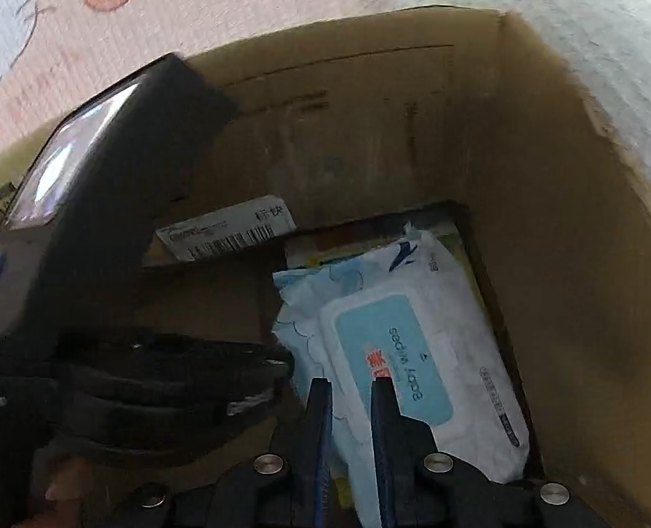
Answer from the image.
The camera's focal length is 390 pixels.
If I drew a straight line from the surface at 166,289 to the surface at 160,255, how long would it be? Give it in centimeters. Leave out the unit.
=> 4.3
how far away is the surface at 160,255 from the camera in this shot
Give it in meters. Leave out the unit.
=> 0.238
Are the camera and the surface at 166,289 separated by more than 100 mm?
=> Yep.
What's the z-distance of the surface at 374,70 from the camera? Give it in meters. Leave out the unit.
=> 0.144
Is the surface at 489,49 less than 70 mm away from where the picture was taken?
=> Nope.
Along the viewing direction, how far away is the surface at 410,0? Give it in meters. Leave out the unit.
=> 0.258
